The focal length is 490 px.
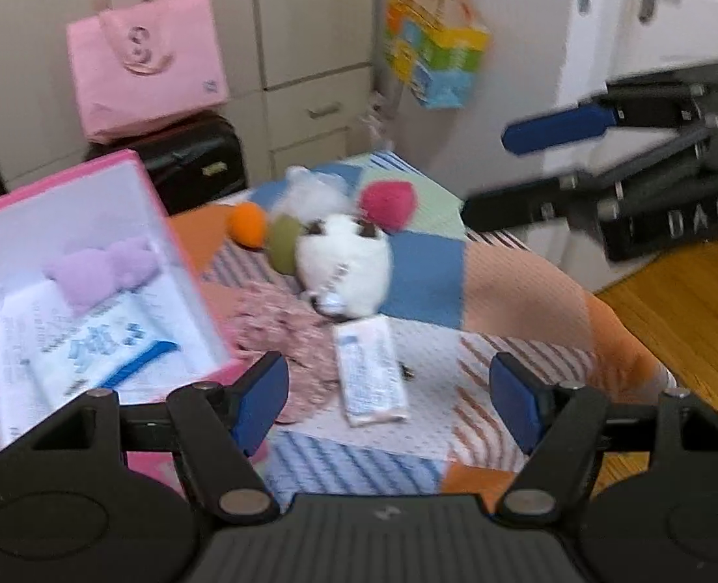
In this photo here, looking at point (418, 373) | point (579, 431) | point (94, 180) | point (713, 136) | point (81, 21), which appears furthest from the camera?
point (81, 21)

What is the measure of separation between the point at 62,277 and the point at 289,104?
0.981m

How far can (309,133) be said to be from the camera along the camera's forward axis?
4.362 ft

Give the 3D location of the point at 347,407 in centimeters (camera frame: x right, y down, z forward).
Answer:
(-0.8, 8.0, 32.8)

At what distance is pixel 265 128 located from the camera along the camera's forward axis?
123.6 centimetres

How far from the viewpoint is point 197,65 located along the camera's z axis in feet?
2.918

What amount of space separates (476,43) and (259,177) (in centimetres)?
70.9

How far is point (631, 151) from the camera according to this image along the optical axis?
0.958 metres

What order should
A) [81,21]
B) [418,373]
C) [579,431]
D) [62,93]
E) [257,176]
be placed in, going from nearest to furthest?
1. [579,431]
2. [418,373]
3. [81,21]
4. [62,93]
5. [257,176]

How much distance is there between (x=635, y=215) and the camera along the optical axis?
11.9cm

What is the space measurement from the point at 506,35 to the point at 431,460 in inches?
33.44

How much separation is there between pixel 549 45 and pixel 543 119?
2.312ft

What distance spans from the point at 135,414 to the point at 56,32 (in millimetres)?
1059

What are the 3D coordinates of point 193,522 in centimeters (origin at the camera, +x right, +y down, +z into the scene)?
(-2.2, 3.1, 5.6)

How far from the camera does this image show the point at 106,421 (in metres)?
0.082

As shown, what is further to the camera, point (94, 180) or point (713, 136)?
point (94, 180)

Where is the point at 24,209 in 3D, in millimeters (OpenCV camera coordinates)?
(-315, -68, 373)

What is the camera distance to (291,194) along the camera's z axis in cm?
45.4

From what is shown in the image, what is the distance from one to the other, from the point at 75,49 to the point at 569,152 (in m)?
1.042

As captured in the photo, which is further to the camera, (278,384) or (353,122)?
(353,122)

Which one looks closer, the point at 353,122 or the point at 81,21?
the point at 81,21

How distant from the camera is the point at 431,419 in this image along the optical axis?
0.335m

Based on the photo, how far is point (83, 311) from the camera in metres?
0.381
